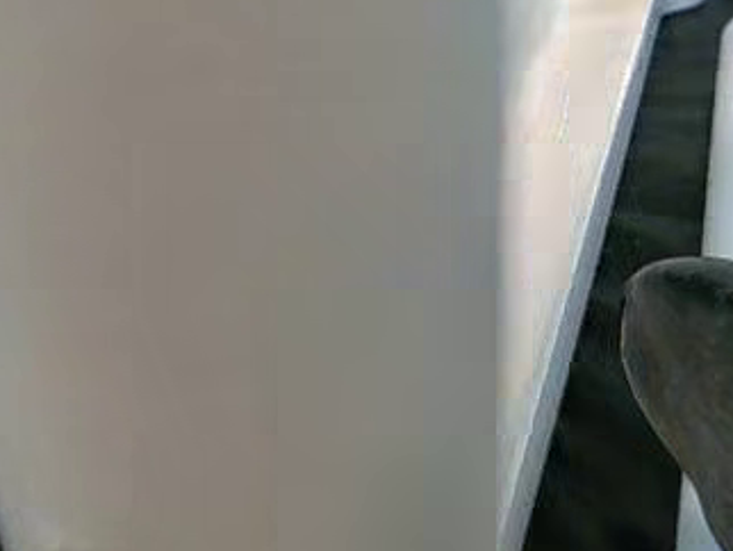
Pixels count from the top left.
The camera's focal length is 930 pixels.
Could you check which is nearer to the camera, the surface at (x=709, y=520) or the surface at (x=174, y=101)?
surface at (x=174, y=101)

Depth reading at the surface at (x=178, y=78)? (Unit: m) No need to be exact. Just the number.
0.06

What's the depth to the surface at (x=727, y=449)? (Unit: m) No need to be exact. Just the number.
0.08

